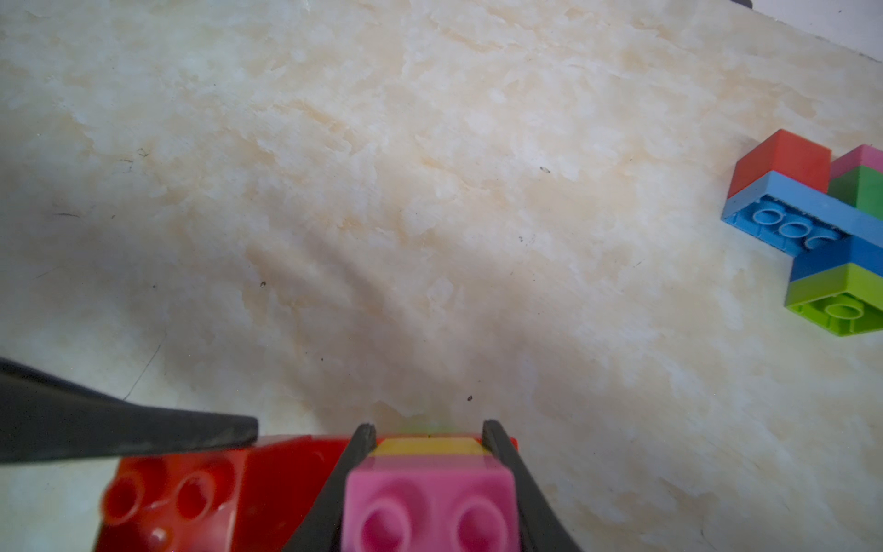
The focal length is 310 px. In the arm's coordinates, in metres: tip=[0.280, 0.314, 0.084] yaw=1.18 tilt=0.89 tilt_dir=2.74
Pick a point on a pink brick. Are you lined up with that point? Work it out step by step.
Pink brick: pixel (431, 507)
Going straight down, the gripper lands at: (432, 442)
Gap right in the image ~ -0.001 m
Gap up in the image ~ -0.008 m
Image right, in the arm's axes = (cos(yaw), sin(yaw)) = (cos(1.18), sin(1.18)) = (0.381, 0.925)
Image up, in the arm's axes = (-sin(yaw), cos(yaw)) = (-0.925, 0.381)
Move = gap right * image right + gap up * image up = -0.001 * (0.381, 0.925) + (-0.008) * (-0.925, 0.381) = (0.007, -0.004) m
Goal = tip + move = (0.280, 0.314) + (0.007, -0.004) = (0.287, 0.310) m
Length of the move = sqrt(0.007**2 + (-0.004)**2) = 0.008 m
Lined up (within 0.02 m)? 0.008 < 0.02, so yes
